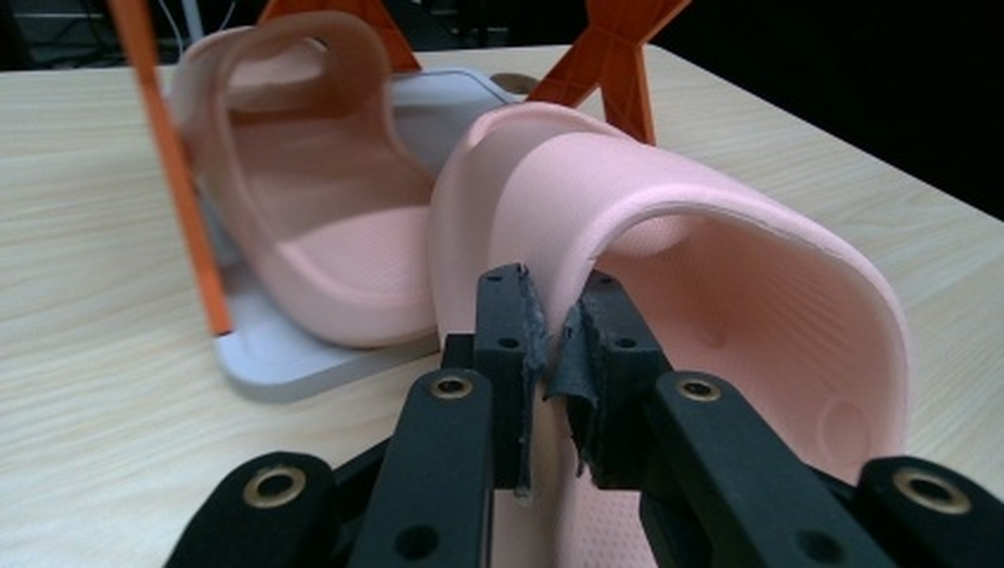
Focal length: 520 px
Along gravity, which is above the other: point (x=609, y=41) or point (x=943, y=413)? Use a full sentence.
The one that's higher is point (x=609, y=41).
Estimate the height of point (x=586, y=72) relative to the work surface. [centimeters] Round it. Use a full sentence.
Relative to the work surface, the height of point (x=586, y=72) is 6 centimeters.
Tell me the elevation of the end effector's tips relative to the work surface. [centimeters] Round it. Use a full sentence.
The tool tip's height over the work surface is 9 centimeters.
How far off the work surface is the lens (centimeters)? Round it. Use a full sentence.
The camera is 17 centimeters above the work surface.
